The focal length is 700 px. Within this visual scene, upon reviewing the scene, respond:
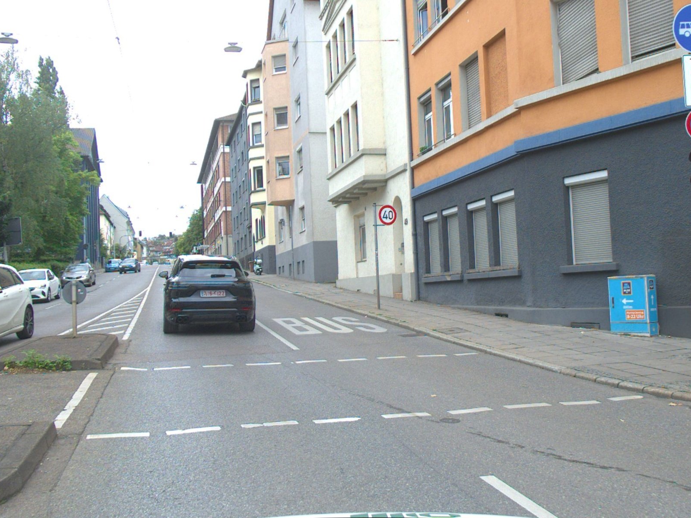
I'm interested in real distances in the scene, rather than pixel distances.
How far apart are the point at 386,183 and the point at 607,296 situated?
12135 millimetres

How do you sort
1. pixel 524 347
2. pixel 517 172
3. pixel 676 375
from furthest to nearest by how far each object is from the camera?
pixel 517 172, pixel 524 347, pixel 676 375

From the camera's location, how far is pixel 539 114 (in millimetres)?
14877

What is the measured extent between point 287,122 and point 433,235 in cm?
2526

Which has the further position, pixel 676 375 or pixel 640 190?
pixel 640 190

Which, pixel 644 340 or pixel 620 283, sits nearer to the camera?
pixel 644 340

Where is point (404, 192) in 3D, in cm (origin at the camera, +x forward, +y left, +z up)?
(2302, -196, 210)

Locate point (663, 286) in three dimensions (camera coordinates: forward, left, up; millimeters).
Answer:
(12619, -5834, -479)

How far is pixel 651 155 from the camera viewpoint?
12820 mm

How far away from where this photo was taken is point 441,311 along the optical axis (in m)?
18.8

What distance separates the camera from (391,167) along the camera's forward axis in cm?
2424

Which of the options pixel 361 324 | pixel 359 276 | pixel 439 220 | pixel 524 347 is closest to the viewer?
pixel 524 347

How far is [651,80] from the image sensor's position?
12.8 metres

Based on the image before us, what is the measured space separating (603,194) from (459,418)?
27.4ft

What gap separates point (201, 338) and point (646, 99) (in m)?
9.86

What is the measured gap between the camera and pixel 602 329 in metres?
13.6

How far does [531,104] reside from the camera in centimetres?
1491

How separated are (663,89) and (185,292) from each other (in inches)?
387

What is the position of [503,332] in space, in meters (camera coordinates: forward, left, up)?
(13.98, -3.19, -1.42)

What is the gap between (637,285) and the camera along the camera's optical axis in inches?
497

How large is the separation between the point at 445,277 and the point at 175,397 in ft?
42.4

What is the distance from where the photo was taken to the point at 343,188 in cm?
2776

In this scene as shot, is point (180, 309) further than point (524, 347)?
Yes
